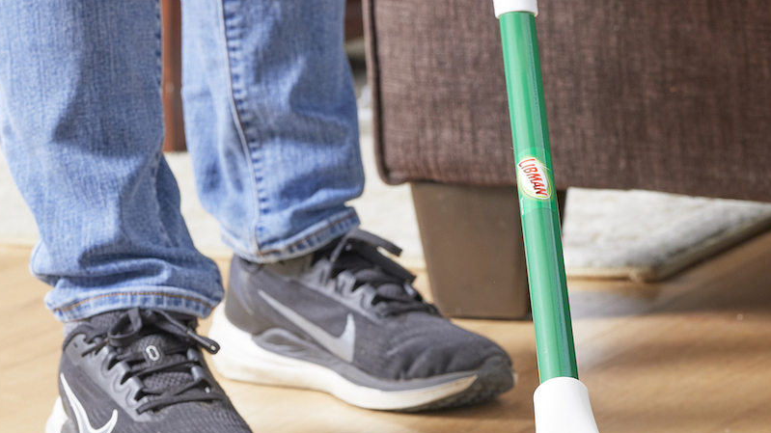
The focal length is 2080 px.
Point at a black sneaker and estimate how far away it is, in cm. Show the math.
Pixel: (353, 331)
Endpoints: (226, 299), (512, 375)
Size in the image = sqrt((512 - 226)**2 + (375 - 299)**2) = 296 px
Real size ~ 23.5 cm
Distance from the camera = focal length * real size / size in the image = 2080 * 23.5 / 296 = 165.1 cm
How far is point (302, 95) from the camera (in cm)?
160.0
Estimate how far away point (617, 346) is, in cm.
175.5
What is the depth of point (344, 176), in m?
1.637
